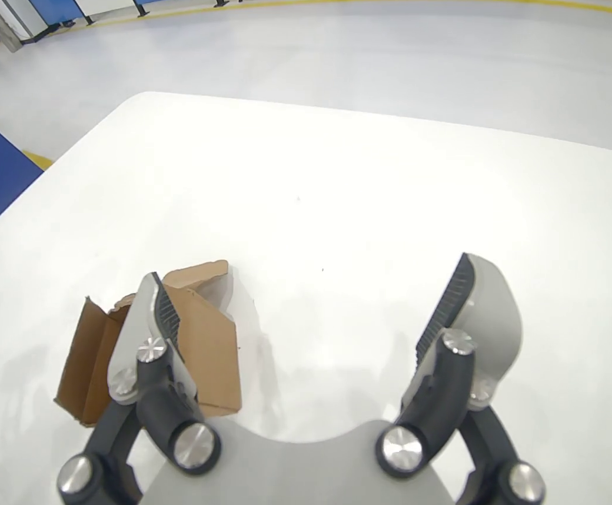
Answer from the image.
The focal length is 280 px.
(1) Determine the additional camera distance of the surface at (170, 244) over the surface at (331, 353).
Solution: About 10.0 cm.
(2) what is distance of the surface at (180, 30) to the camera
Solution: About 276.0 cm.
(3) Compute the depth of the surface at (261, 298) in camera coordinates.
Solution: About 28.1 cm.
